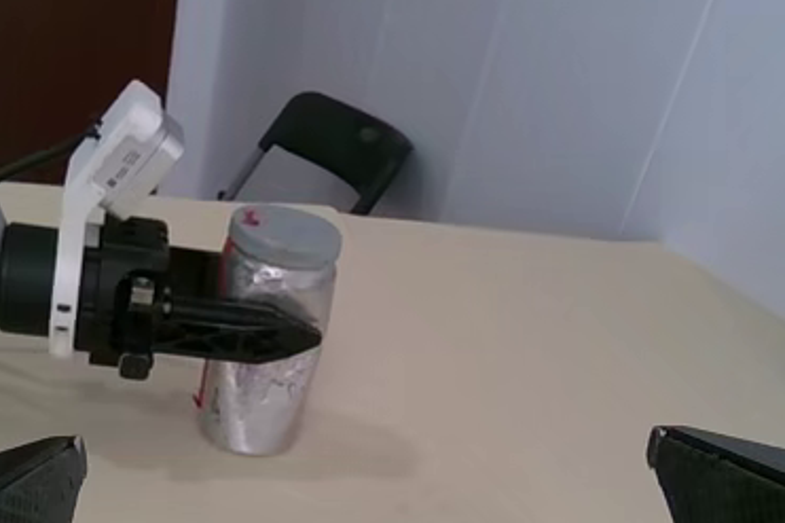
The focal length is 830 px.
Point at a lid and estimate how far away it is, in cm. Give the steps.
Pixel: (288, 238)
Edge pixels: (232, 226), (340, 247)
Span in the image = √((340 − 232)² + (247 − 226)²) = 110 px
Physical span ≈ 4.8 cm
Depth = focal length × physical span ÷ span in the image = 830 × 4.8 ÷ 110 = 36.2 cm
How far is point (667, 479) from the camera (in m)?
0.099
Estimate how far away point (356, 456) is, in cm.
41.1
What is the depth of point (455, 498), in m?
0.398
